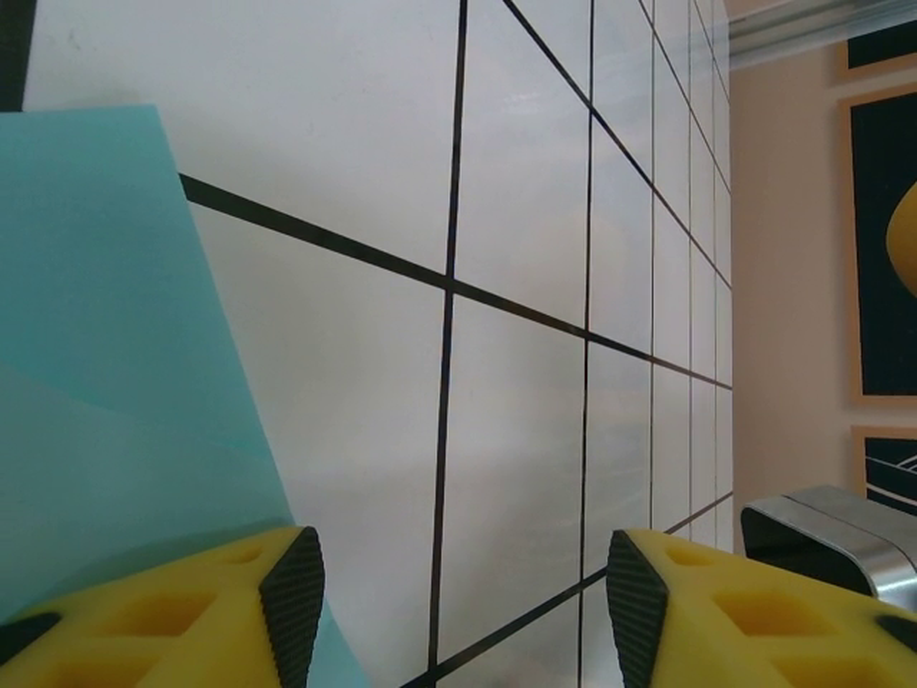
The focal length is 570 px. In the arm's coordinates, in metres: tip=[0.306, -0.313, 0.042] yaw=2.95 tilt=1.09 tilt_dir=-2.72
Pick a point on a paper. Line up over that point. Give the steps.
Paper: at (101, 373)
Going straight down, the gripper lands at: (318, 527)
Gap right in the picture: about -0.042 m
Gap up in the picture: about 0.029 m
Picture right, in the arm's axes = (cos(yaw), sin(yaw)) = (cos(2.95), sin(2.95)) = (-0.982, 0.190)
Picture up, in the arm's axes = (-sin(yaw), cos(yaw)) = (-0.190, -0.982)
Move = gap right * picture right + gap up * picture up = -0.042 * (-0.982, 0.190) + 0.029 * (-0.190, -0.982) = (0.036, -0.036) m
Target = tip + move = (0.306, -0.313) + (0.036, -0.036) = (0.342, -0.349) m
Distance to move = sqrt(0.036^2 + (-0.036)^2) = 0.051 m
Lined up already (within 0.02 m)? 0.051 >= 0.02, so no
